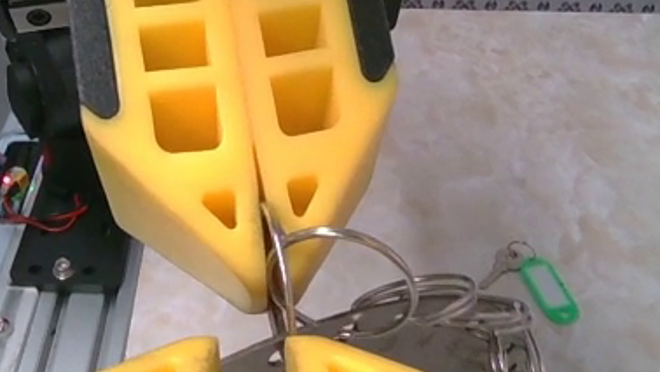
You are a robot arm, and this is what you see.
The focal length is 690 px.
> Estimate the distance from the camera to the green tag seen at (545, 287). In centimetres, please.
43.6 centimeters.
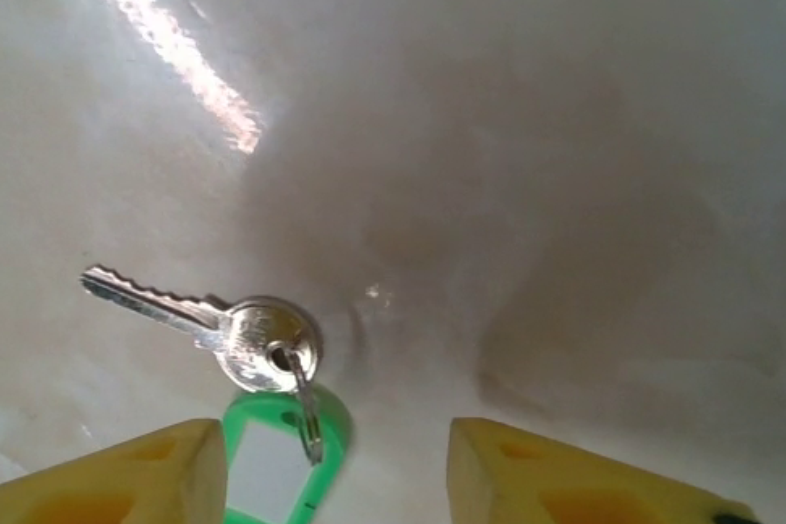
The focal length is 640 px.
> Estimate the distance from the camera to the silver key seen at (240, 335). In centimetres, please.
10.6 centimeters.
